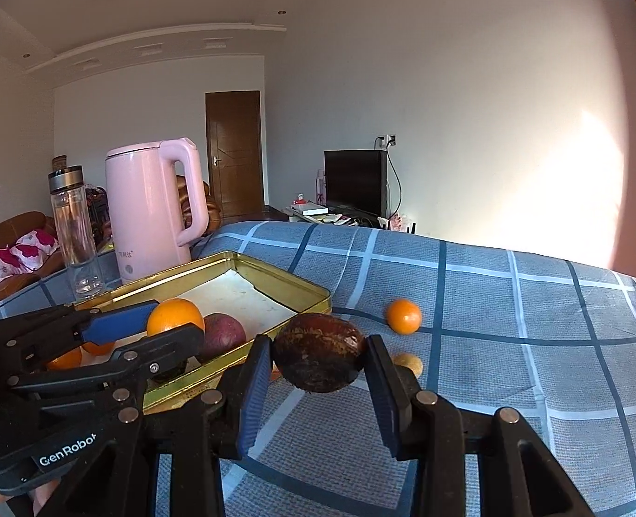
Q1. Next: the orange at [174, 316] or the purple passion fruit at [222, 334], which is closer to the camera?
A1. The orange is closest.

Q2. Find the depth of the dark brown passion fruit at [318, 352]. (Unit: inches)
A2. Estimated at 4.2 in.

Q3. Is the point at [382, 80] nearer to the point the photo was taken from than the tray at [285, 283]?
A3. No.

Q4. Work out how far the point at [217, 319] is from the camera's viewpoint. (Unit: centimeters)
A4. 22.4 cm, roughly.

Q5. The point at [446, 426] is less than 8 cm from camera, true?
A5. Yes.

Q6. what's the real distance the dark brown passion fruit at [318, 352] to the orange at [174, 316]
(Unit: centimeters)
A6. Close to 8.9 cm.

